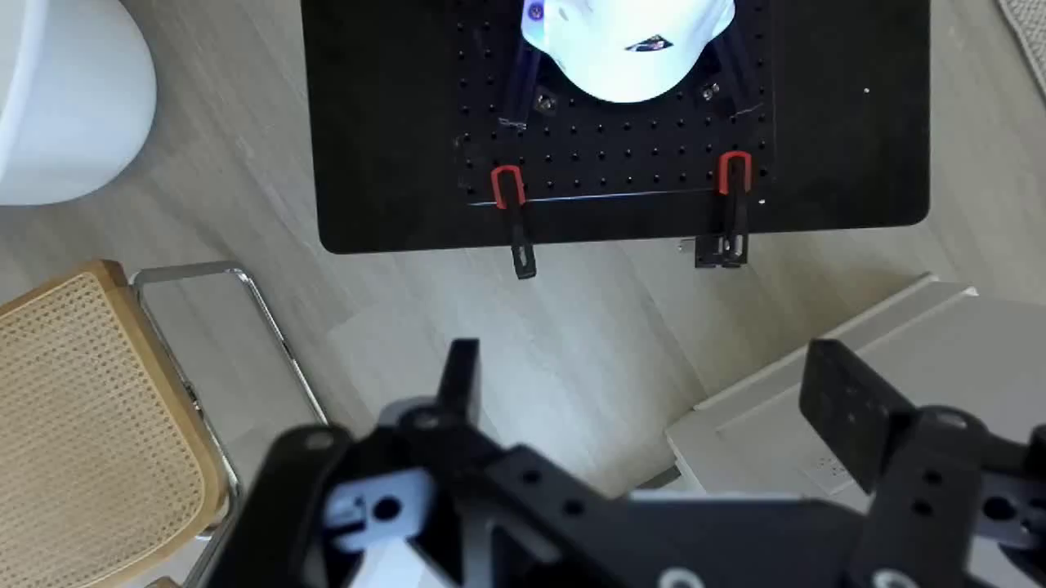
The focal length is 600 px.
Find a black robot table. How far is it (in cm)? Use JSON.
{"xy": [383, 162], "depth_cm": 59.8}
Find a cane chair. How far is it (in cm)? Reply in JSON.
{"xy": [90, 440], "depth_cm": 95.7}
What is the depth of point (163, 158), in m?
1.345
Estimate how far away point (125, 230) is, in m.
1.365
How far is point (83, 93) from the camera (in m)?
1.081
